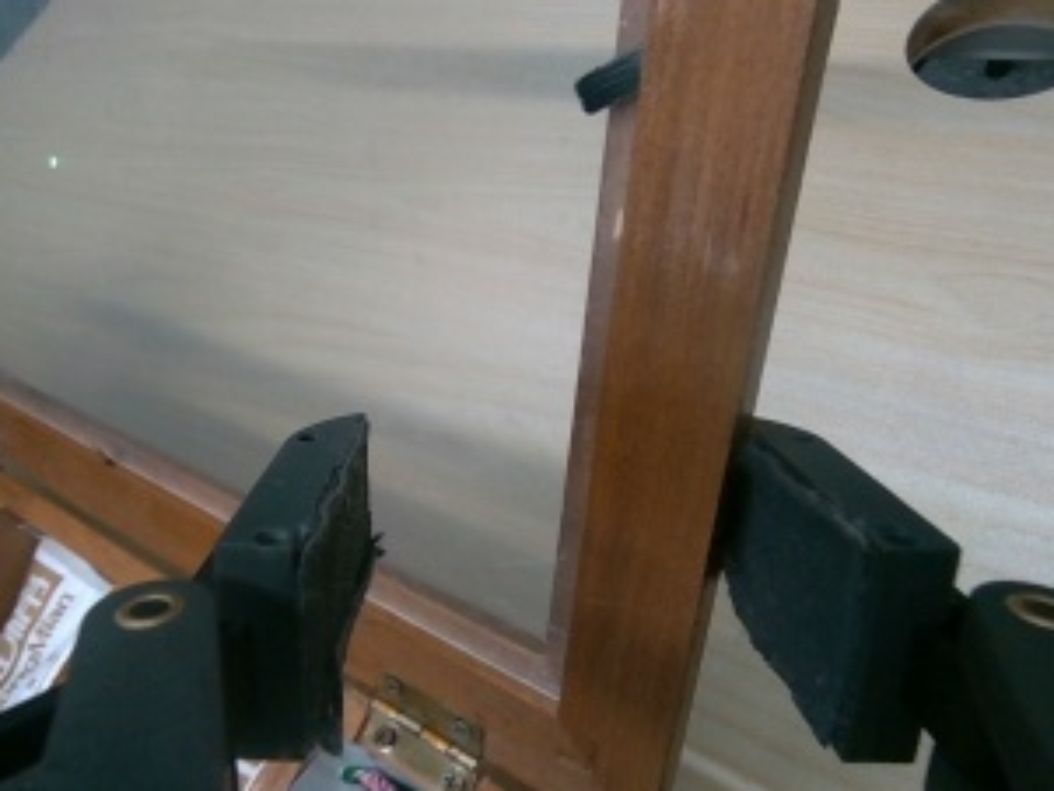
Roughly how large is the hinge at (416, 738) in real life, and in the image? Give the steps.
Real size ≈ 2.4 cm
Edges: (369, 711), (479, 774)
Apparent size = √((479 - 369)² + (774 - 711)²) = 127 px
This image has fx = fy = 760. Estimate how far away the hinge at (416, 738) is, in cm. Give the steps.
Distance = focal length · real size / apparent size = 760 · 2.4 / 127 = 14.4 cm
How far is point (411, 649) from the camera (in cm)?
14.6
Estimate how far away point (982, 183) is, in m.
0.20
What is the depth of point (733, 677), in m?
0.17
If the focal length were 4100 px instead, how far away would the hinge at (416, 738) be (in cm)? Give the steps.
Distance = focal length · real size / apparent size = 4100 · 2.4 / 127 = 77.5 cm
